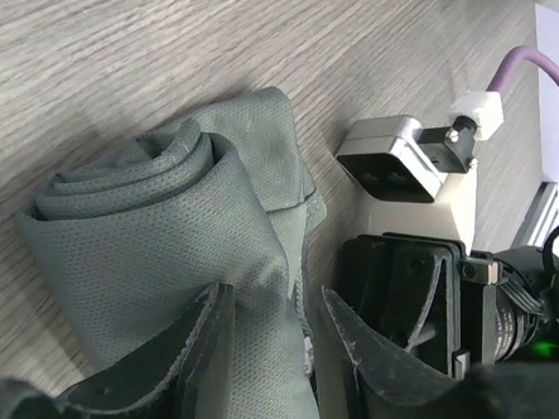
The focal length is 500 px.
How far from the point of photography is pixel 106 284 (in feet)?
0.443

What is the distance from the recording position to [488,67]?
16.14 inches

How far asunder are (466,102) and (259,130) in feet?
0.346

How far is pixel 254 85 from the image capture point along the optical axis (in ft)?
0.668

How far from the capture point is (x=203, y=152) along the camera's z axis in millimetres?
145

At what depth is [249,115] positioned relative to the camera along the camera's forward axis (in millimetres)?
181

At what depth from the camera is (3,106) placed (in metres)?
0.132

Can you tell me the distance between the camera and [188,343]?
9.6cm

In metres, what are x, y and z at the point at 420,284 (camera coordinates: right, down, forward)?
(0.061, 0.033, 0.213)

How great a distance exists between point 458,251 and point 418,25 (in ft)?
0.515

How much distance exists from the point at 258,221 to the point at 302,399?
0.065 meters

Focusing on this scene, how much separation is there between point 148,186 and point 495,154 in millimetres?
390

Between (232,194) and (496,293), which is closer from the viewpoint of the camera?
(232,194)

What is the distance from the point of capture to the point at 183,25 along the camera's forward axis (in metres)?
0.175

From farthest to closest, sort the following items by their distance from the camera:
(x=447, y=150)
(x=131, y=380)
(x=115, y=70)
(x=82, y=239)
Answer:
(x=447, y=150) → (x=115, y=70) → (x=82, y=239) → (x=131, y=380)

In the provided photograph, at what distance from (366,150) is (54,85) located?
5.43 inches

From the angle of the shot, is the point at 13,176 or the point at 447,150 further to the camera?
the point at 447,150

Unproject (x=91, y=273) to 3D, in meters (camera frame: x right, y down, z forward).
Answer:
(-0.051, 0.017, 0.133)

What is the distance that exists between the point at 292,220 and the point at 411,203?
81 mm

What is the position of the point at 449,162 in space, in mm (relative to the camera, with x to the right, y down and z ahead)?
(77, -21, 225)

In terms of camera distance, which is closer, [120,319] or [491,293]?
[120,319]

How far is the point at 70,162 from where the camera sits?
14.7cm

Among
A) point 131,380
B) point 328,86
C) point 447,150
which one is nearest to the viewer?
point 131,380
